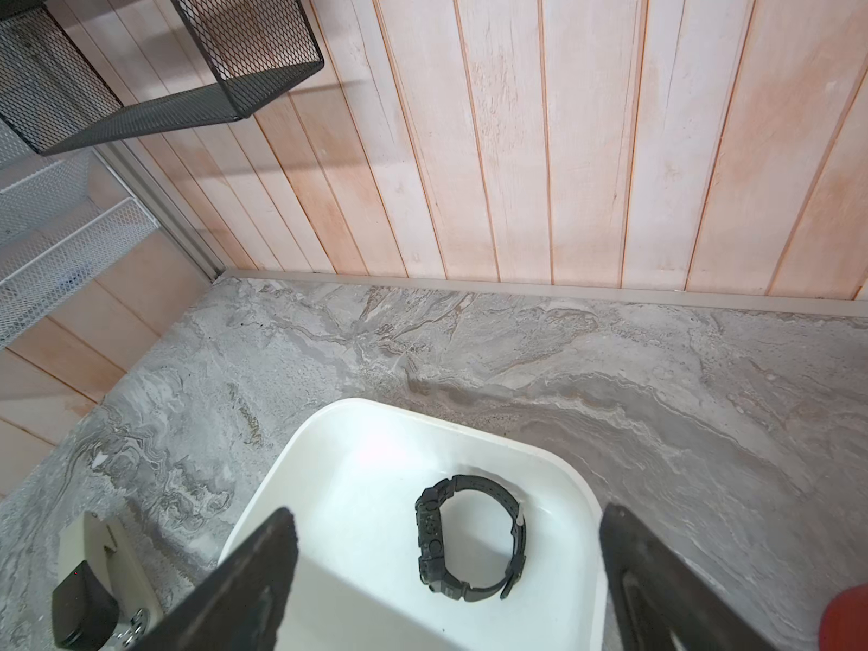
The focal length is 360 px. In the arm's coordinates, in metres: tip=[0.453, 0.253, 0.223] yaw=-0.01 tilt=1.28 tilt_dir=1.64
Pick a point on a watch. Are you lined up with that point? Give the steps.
Watch: pixel (470, 538)
Where the gripper would land if lowered vertically: (540, 647)
Offset right in the picture ≈ -0.043 m
Offset up in the picture ≈ 0.060 m
Picture right, in the arm's axes = (cos(yaw), sin(yaw)) = (cos(-0.01), sin(-0.01)) = (1.000, -0.010)
Picture up, in the arm's axes = (-sin(yaw), cos(yaw)) = (0.010, 1.000)
Move = offset right × picture right + offset up × picture up = -0.043 × (1.000, -0.010) + 0.060 × (0.010, 1.000) = (-0.042, 0.060) m
New position = tip + move = (0.453, 0.253) + (-0.042, 0.060) = (0.411, 0.313) m
Distance to move = √((-0.042)² + 0.060²) = 0.073 m
Lined up (within 0.02 m)? 0.073 ≥ 0.02, so no
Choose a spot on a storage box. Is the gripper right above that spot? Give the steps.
Storage box: pixel (347, 452)
Where the gripper would land if lowered vertically: (540, 647)
Offset right in the picture ≈ -0.151 m
Offset up in the picture ≈ 0.129 m
Picture right, in the arm's axes = (cos(yaw), sin(yaw)) = (cos(-0.01), sin(-0.01)) = (1.000, -0.010)
Picture up, in the arm's axes = (-sin(yaw), cos(yaw)) = (0.010, 1.000)
Move = offset right × picture right + offset up × picture up = -0.151 × (1.000, -0.010) + 0.129 × (0.010, 1.000) = (-0.150, 0.131) m
New position = tip + move = (0.453, 0.253) + (-0.150, 0.131) = (0.303, 0.384) m
Distance to move = √((-0.150)² + 0.131²) = 0.199 m
Lined up (within 0.02 m)? 0.199 ≥ 0.02, so no
